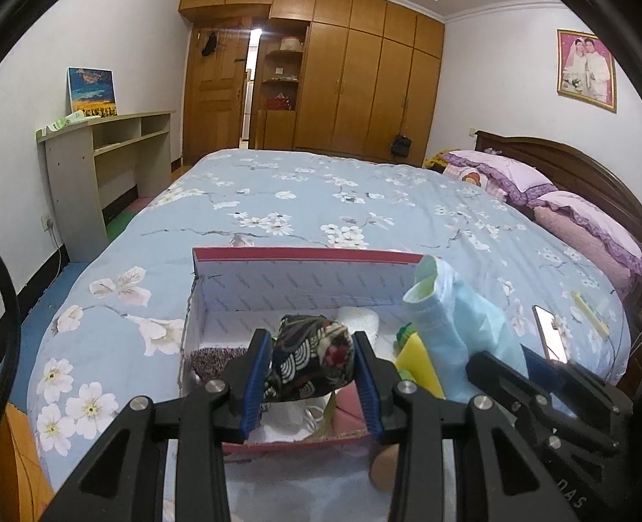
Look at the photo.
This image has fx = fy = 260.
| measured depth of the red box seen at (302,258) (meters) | 0.26 |
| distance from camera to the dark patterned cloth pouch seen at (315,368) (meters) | 0.10 |
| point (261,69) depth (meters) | 2.52 |
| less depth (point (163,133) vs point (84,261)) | point (84,261) |
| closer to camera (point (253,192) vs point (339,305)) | point (339,305) |
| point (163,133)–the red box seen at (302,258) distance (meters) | 2.09 |
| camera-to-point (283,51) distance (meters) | 2.26 |
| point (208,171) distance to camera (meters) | 0.81 |
